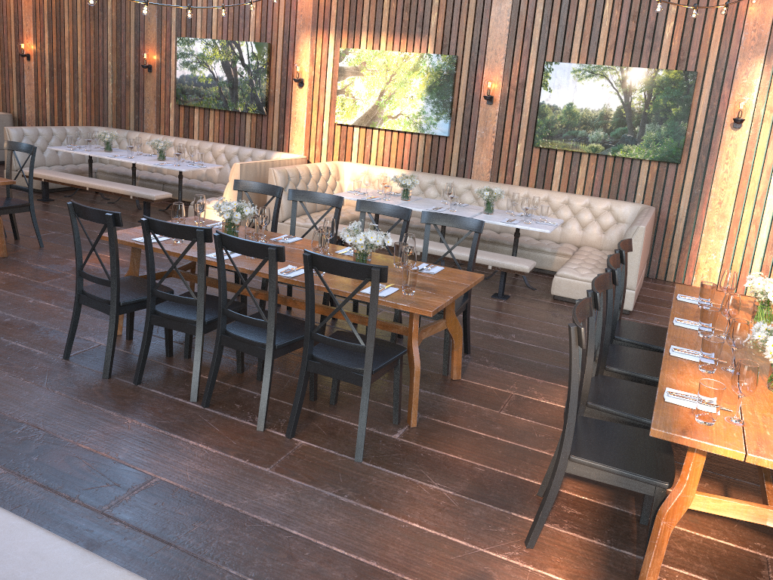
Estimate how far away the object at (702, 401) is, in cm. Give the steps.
Edge pixels: (663, 395), (732, 411)
Real span: about 28.6 cm
Span in the image = sqrt((732 - 663)^2 + (411 - 395)^2) = 71 px
Focal length: about 670 px
Distance from the camera = focal length * real span / span in the image = 670 * 28.6 / 71 = 269.9 cm
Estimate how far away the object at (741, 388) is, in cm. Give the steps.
Edge pixels: (749, 360), (734, 423)
Real span: about 24.8 cm
Span in the image = sqrt((749 - 734)^2 + (423 - 360)^2) = 65 px
Distance from the camera = focal length * real span / span in the image = 670 * 24.8 / 65 = 255.6 cm
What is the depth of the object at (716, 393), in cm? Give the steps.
Edge pixels: (714, 379), (700, 423)
Real span: about 17.5 cm
Span in the image = sqrt((714 - 700)^2 + (423 - 379)^2) = 46 px
Distance from the camera = focal length * real span / span in the image = 670 * 17.5 / 46 = 254.9 cm
